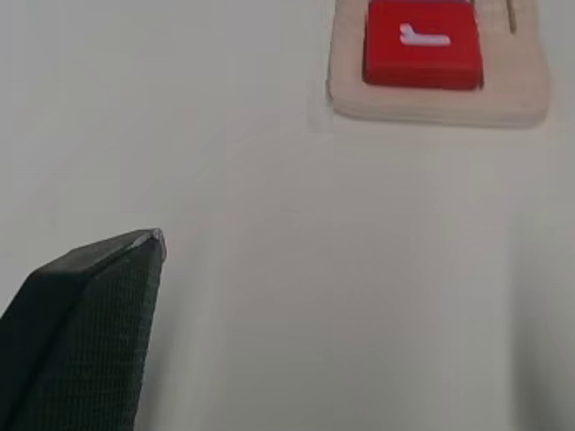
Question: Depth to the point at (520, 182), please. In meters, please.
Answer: 0.170

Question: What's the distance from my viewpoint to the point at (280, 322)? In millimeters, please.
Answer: 150

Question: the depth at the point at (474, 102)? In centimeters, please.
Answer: 18.0

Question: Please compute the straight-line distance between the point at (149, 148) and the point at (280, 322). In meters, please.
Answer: 0.062

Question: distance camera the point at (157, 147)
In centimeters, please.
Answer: 17.9

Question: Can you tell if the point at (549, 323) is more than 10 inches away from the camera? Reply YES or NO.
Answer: NO

